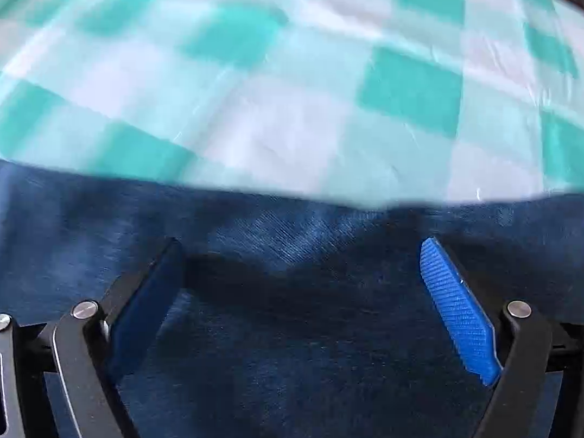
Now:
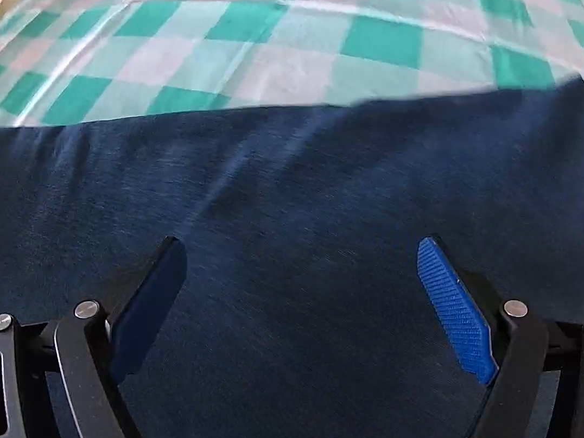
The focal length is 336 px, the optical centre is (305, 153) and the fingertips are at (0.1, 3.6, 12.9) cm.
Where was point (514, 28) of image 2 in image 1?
[563, 84]
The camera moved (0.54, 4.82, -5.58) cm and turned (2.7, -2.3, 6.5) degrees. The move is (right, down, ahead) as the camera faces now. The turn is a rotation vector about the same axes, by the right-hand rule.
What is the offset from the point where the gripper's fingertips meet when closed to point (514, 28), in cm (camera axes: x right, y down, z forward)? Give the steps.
In image 1: (563, 84)
Lens distortion: too large to triangulate
Depth by eye: about 24.2 cm
Right of the camera: about 18.7 cm
Down from the camera: about -11.1 cm
From the fingertips = (right, down, depth) - fingertips = (18.7, -11.1, 24.2) - (0.1, 3.6, 12.9) = (18.6, -14.7, 11.3) cm
Would the fingertips close on that exact spot? no
